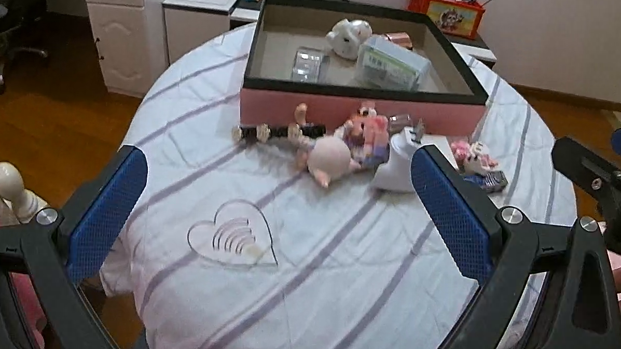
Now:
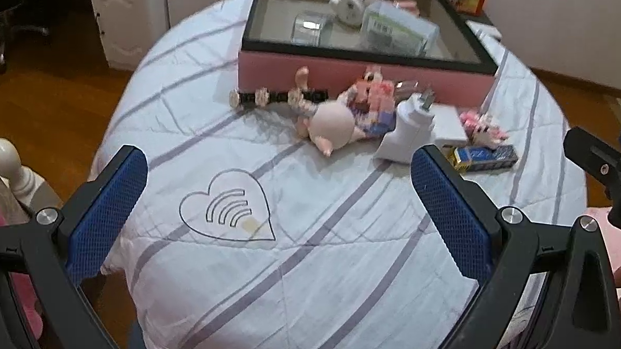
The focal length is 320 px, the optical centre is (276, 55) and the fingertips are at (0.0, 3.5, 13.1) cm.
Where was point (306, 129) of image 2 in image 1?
[305, 162]
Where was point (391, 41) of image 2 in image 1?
[386, 75]
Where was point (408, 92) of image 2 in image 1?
[401, 125]
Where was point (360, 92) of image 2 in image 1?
[356, 127]
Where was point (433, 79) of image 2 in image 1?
[425, 112]
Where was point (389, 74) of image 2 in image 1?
[383, 109]
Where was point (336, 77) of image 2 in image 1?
[333, 112]
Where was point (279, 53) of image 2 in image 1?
[279, 90]
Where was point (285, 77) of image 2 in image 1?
[284, 113]
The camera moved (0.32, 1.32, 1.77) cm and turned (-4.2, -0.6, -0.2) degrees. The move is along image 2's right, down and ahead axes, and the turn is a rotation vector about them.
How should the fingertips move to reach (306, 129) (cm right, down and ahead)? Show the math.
Same point in image 1: (305, 162)
Lens distortion: small
Corrected for the turn = (305, 162) rotated by (4.2, 0.6, 0.2) degrees = (307, 137)
Shift in y = 137 - 129 = 8 px, too small to triangulate
Depth by eye ≈ 27.0 cm
Right of the camera ≈ 2.6 cm
Down from the camera ≈ 6.4 cm
Offset = (right, down, depth) - fingertips = (2.6, 6.4, 27.0) - (0.0, 3.5, 13.1) = (2.6, 2.9, 13.9) cm
Between the fingers? no
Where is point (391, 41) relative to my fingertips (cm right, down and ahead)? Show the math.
Same point in image 1: (386, 75)
Lens distortion: too large to triangulate
Depth by eye ≈ 35.1 cm
Right of the camera ≈ 13.3 cm
Down from the camera ≈ -1.6 cm
Offset = (right, down, depth) - fingertips = (13.3, -1.6, 35.1) - (0.0, 3.5, 13.1) = (13.3, -5.1, 22.0) cm
Between the fingers? no
